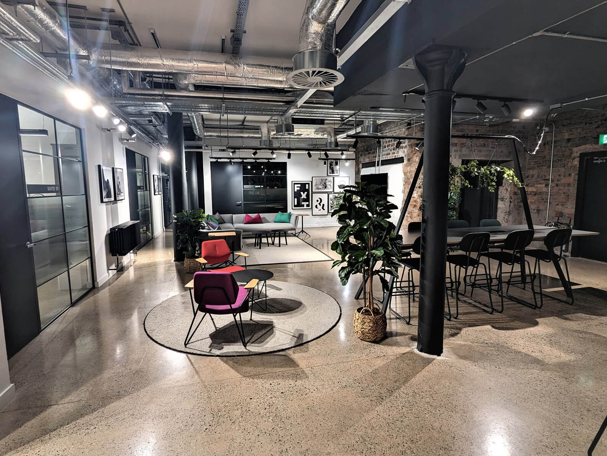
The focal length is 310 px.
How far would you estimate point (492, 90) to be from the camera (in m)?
4.53

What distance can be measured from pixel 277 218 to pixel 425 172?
25.3ft

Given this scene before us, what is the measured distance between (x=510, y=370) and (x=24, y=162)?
5.42 metres

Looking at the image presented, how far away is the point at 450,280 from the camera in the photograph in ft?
17.1

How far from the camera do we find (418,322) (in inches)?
126

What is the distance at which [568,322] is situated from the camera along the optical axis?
3934 mm

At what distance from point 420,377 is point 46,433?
114 inches

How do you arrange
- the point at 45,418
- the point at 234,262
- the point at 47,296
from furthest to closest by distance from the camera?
the point at 234,262, the point at 47,296, the point at 45,418

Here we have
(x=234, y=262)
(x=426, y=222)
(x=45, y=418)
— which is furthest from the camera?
(x=234, y=262)

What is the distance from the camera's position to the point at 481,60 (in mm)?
3488

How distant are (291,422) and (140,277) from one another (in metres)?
4.66

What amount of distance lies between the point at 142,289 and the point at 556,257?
6.38m

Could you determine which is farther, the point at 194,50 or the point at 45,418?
the point at 194,50

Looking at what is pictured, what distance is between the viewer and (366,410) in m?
2.38

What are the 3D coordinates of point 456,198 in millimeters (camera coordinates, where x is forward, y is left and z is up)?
(7457, -3578, 691)

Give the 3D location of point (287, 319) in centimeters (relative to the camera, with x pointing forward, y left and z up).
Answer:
(395, 20, -115)

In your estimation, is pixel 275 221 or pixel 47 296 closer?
pixel 47 296

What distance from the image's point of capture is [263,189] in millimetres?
11963

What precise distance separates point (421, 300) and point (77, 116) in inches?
214

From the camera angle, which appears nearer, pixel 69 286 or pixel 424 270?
pixel 424 270

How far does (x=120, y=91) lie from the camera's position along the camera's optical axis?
15.8 ft

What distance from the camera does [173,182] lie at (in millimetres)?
7295

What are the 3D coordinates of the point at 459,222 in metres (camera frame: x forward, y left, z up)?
(5.91, -2.90, 0.11)
